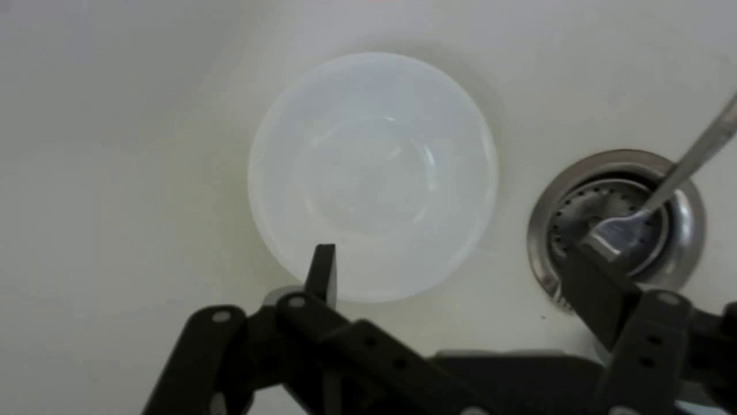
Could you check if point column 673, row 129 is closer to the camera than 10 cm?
Nope.
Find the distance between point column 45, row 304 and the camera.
About 29 cm.
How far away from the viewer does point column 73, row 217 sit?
The depth is 28 cm.
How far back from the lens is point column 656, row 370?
Somewhere near 8 cm.
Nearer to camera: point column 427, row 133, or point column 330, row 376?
Point column 330, row 376.
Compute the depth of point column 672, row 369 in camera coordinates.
It's roughly 8 cm from the lens.
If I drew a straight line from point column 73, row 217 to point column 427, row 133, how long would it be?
approx 24 cm
